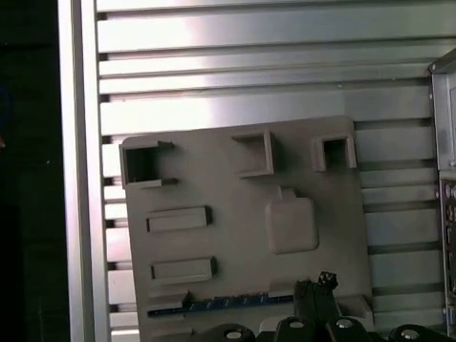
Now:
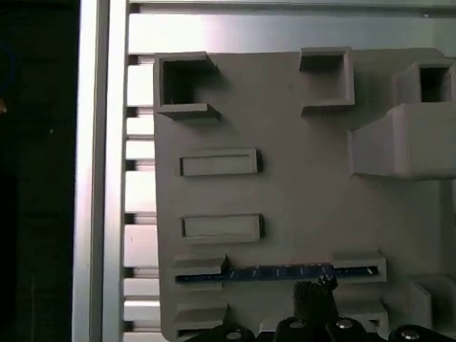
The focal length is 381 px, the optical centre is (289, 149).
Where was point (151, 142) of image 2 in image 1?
[124, 205]
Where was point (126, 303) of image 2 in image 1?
[113, 332]
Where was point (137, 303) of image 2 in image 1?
[121, 332]
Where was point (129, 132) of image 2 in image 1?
[106, 197]
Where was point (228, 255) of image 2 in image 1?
[190, 290]
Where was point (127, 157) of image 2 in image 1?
[106, 217]
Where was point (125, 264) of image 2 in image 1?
[110, 302]
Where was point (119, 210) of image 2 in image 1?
[103, 260]
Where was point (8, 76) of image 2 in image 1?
[3, 114]
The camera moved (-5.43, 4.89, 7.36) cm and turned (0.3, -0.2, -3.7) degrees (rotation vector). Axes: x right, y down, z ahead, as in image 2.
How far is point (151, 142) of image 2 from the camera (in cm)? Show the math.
In image 1: (124, 205)
Lens distortion: small
With the camera's turn undone = (124, 205) rotated by (-0.3, 0.2, 3.7) degrees = (122, 196)
Disparity in y = 196 - 142 = 54 px
Pixels from centre = 196 - 149 = 47 px
Depth = (focal length × move down - pixels from centre × move ahead) / disparity = (381 × 4.89 - 47 × 7.36) / 54 = (1863.09 - 345.92) / 54 = 1517.17 / 54 = 28.1 cm
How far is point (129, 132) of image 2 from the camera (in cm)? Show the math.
In image 1: (106, 197)
Lens distortion: small
With the camera's turn undone = (106, 197) rotated by (-0.3, 0.2, 3.7) degrees = (105, 187)
Disparity in y = 187 - 132 = 55 px
Pixels from centre = 187 - 149 = 38 px
Depth = (focal length × move down - pixels from centre × move ahead) / disparity = (381 × 4.89 - 38 × 7.36) / 55 = (1863.09 - 279.68) / 55 = 1583.41 / 55 = 28.8 cm
